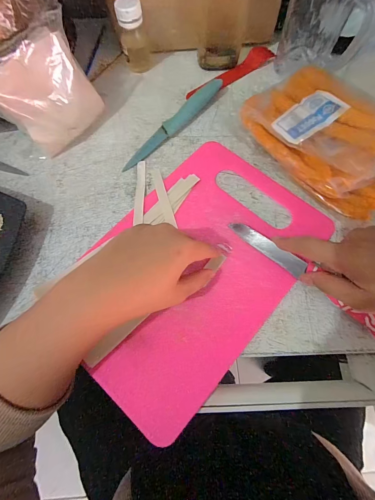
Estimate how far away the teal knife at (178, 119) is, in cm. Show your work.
Opposite edges: (126, 171), (221, 79)
True size across the view ≈ 17.4 cm
Size in the image = √((221 - 126)² + (171 - 79)²) = 132 px
Focal length ≈ 260 px
Distance = focal length · true size / size in the image = 260 · 17.4 / 132 = 34.3 cm
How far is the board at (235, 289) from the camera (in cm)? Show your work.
Opposite edges: (272, 179), (108, 395)
True size across the view ≈ 29.7 cm
Size in the image = √((272 - 108)² + (395 - 179)²) = 271 px
Distance = focal length · true size / size in the image = 260 · 29.7 / 271 = 28.5 cm
